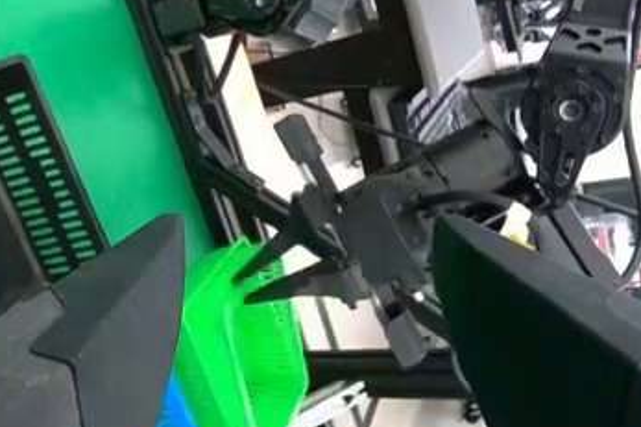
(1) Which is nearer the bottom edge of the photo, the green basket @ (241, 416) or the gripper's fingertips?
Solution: the green basket @ (241, 416)
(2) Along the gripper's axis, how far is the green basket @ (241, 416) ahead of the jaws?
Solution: about 0.25 meters
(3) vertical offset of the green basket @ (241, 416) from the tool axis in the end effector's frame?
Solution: 0.28 meters down
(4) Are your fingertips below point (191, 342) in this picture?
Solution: no
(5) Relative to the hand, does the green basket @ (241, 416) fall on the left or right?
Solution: left
